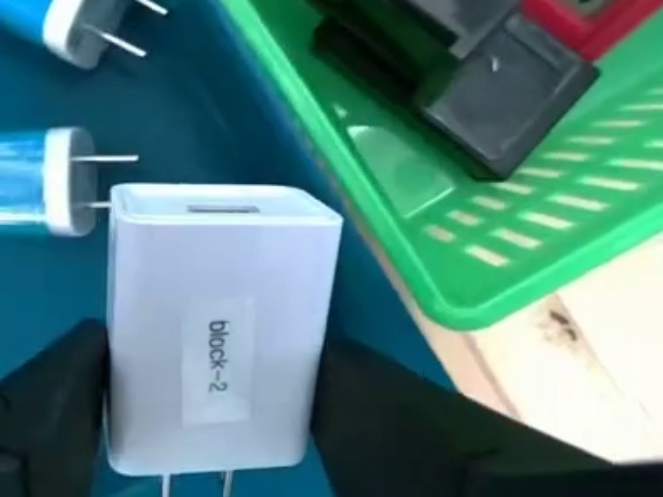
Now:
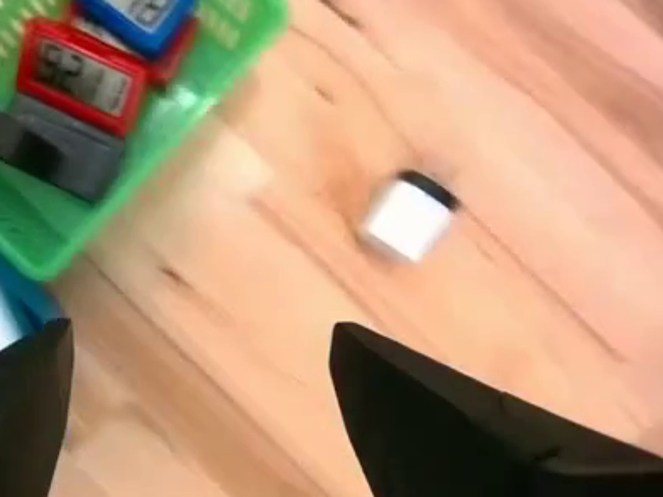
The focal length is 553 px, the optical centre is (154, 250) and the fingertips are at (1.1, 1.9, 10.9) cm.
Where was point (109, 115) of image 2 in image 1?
[567, 4]
